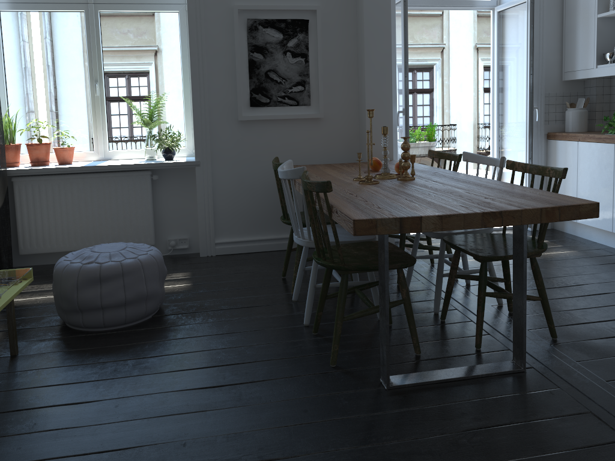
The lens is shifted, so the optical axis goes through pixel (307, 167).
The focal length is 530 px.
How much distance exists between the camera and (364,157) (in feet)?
14.1

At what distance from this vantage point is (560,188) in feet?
15.0

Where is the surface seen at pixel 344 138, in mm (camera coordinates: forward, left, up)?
(4374, -305, 241)

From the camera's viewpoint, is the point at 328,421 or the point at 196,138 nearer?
the point at 328,421

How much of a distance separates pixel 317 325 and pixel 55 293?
141 centimetres

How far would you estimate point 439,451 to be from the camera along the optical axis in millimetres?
1717

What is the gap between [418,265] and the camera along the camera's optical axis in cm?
379

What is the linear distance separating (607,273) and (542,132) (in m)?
1.57

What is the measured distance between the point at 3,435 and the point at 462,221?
1.83 m

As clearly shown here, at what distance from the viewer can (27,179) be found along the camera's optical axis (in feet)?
13.0

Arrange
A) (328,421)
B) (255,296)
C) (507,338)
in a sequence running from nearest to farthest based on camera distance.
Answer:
(328,421), (507,338), (255,296)

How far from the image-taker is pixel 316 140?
4.33 metres

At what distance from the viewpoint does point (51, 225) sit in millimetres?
4030

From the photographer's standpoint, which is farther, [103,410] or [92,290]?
[92,290]

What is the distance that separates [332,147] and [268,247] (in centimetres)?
98

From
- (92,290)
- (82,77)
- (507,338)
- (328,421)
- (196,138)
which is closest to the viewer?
(328,421)

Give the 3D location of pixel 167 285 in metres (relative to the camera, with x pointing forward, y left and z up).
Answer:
(3.52, 0.93, -0.78)

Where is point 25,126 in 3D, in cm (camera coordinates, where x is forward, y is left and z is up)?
(436, 232, 33)

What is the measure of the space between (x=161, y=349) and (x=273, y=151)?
2.05 meters

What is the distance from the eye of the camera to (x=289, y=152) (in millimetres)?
4301

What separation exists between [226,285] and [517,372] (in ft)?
6.24

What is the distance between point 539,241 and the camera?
2493 mm
